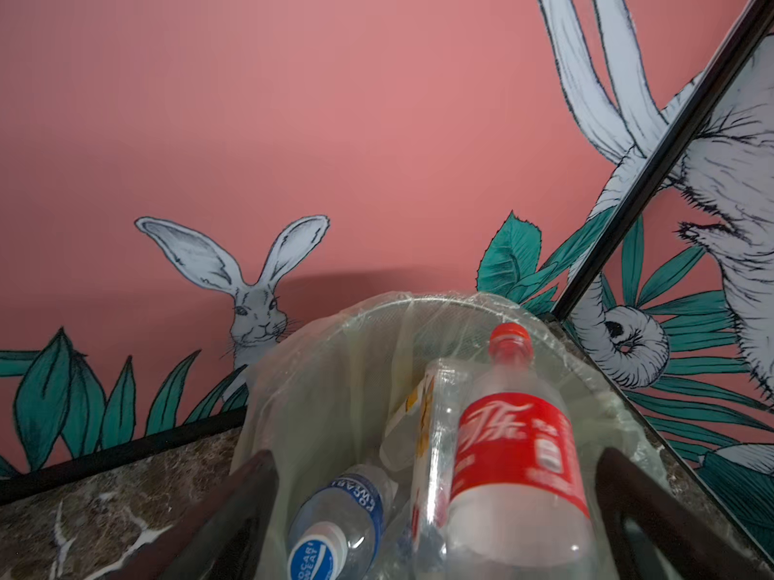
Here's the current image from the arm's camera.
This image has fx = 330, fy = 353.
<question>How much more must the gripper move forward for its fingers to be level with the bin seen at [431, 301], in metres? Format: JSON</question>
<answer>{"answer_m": 0.200}</answer>
